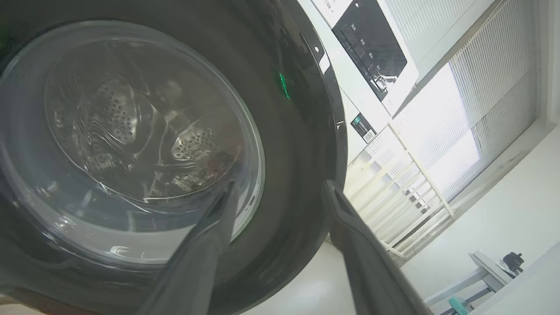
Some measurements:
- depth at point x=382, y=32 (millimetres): 316
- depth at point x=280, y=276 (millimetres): 286
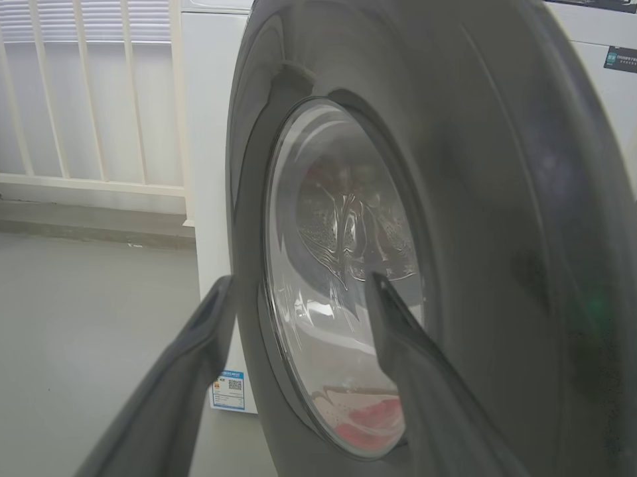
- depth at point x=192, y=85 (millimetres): 417
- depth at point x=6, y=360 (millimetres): 765
